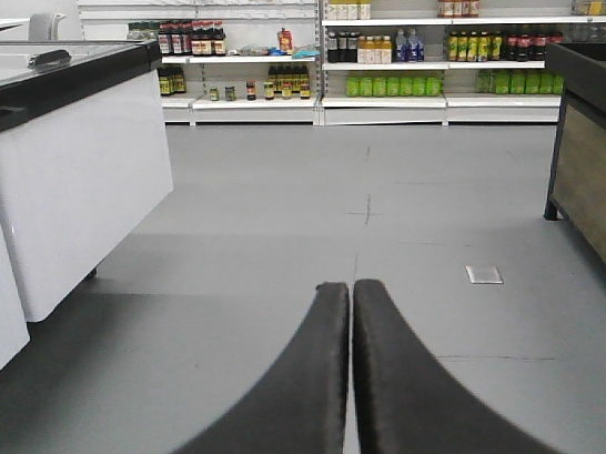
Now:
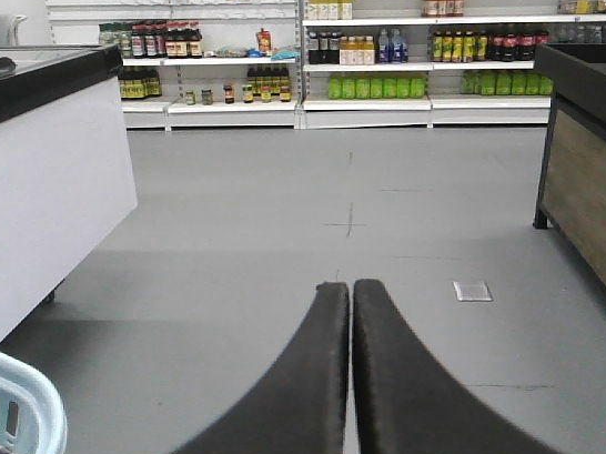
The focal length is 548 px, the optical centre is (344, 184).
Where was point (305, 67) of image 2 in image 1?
[324, 65]
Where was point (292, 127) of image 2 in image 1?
[311, 123]
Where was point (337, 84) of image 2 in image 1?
[356, 83]
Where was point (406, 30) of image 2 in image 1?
[423, 30]
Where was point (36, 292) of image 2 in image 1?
[89, 261]
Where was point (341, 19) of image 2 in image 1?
[359, 19]
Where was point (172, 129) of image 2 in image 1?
[197, 124]
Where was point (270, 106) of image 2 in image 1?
[290, 102]
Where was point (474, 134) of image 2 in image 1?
[488, 132]
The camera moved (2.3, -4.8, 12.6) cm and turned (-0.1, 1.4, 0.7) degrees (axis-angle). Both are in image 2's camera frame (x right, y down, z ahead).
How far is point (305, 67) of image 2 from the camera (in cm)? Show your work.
Match in image 1: (324, 65)
Lens distortion: small
Without the rotation = (324, 65) rotated by (0.1, -1.4, -0.7) degrees = (309, 64)
Disparity in x = 309 - 305 = 4 px, too small to triangulate
Estimated depth ≈ 380.4 cm
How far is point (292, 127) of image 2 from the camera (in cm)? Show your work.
Match in image 1: (311, 123)
Lens distortion: small
Without the rotation = (311, 123) rotated by (0.1, -1.4, -0.7) degrees = (297, 122)
Disparity in x = 297 - 292 = 5 px, too small to triangulate
Estimated depth ≈ 388.5 cm
